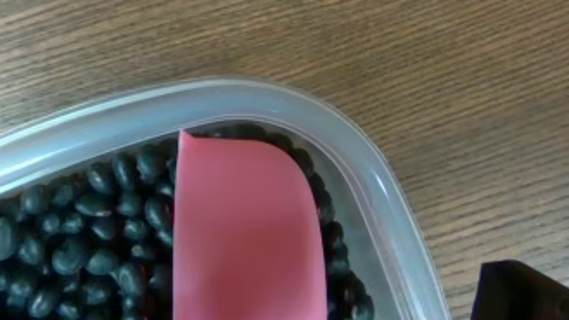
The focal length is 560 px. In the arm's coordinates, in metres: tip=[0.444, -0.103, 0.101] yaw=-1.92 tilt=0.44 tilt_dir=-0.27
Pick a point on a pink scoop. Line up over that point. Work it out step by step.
Pink scoop: at (253, 179)
Spot straight below the gripper: (224, 235)
Offset right in the image ≈ 0.007 m
Offset up in the image ≈ 0.012 m
Image right, in the arm's axes = (cos(yaw), sin(yaw)) = (cos(-1.92), sin(-1.92)) = (-0.342, -0.940)
Image up, in the arm's axes = (-sin(yaw), cos(yaw)) = (0.940, -0.342)
Move = offset right × image right + offset up × image up = 0.007 × (-0.342, -0.940) + 0.012 × (0.940, -0.342) = (0.009, -0.011) m
Goal = tip + move = (0.444, -0.103) + (0.009, -0.011) = (0.453, -0.114) m
Length of the move = √(0.009² + (-0.011)²) = 0.014 m
Already lined up (within 0.02 m)? 0.014 < 0.02, so yes
